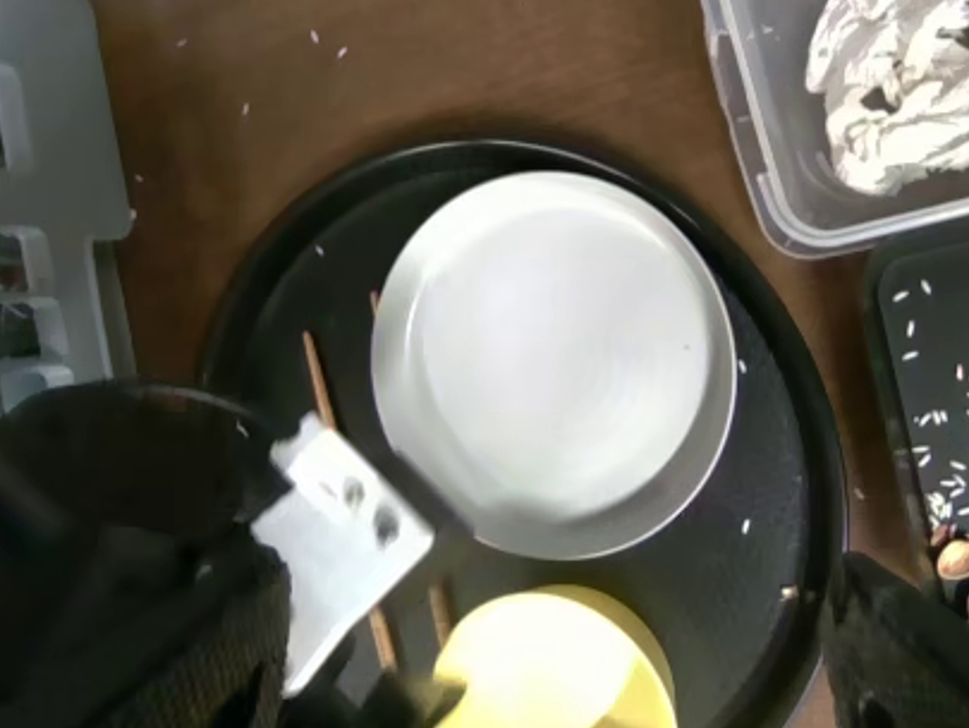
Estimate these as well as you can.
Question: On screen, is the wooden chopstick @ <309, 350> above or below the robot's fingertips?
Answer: above

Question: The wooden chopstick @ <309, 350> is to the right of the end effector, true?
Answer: no

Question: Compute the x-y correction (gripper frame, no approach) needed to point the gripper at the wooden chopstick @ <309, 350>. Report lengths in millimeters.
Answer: left by 138 mm and down by 134 mm

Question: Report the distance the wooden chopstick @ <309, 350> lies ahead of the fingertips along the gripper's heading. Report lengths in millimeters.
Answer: 314 mm

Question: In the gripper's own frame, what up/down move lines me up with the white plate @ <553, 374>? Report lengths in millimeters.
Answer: down by 123 mm

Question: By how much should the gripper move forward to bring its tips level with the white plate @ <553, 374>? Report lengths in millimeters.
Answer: 268 mm

